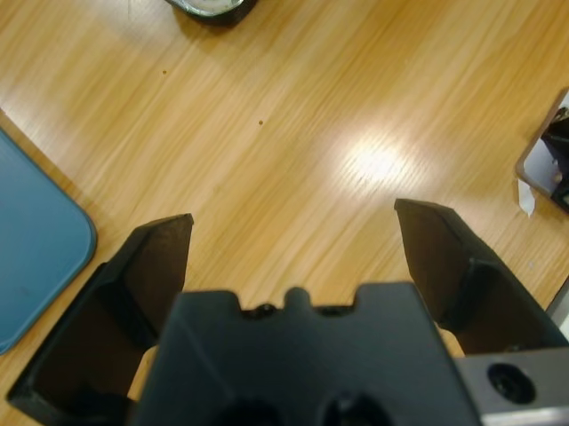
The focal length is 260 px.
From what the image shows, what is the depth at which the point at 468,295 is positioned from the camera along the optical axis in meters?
0.077

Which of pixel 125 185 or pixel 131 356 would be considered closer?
pixel 131 356

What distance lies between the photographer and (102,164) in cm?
23.7

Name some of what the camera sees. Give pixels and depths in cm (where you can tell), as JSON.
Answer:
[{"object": "tray", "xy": [36, 249], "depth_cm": 23.5}, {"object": "glass", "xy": [208, 8]}]

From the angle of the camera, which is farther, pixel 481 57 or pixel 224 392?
pixel 481 57

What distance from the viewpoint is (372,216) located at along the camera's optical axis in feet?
0.800

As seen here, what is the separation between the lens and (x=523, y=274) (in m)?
0.246

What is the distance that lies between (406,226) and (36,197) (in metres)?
0.305

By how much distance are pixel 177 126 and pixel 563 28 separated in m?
0.393

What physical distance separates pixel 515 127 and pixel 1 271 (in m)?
0.498

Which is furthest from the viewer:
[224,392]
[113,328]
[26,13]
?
[26,13]

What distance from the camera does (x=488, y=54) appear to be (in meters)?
0.243

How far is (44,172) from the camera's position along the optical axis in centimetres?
23.5

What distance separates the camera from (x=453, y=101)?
0.799 ft

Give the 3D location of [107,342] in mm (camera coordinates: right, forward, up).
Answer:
(-50, 72, -31)

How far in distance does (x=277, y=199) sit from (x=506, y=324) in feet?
0.639

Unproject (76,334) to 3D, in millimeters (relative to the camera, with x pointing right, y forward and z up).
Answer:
(-51, 62, -25)

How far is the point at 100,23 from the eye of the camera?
234 millimetres
